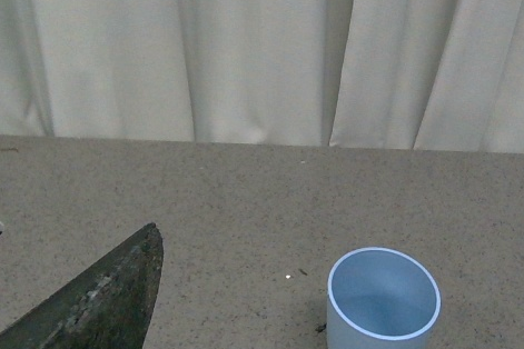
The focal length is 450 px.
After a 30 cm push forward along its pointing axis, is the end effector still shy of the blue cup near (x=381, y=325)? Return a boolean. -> False
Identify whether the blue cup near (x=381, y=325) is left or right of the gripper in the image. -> Right.
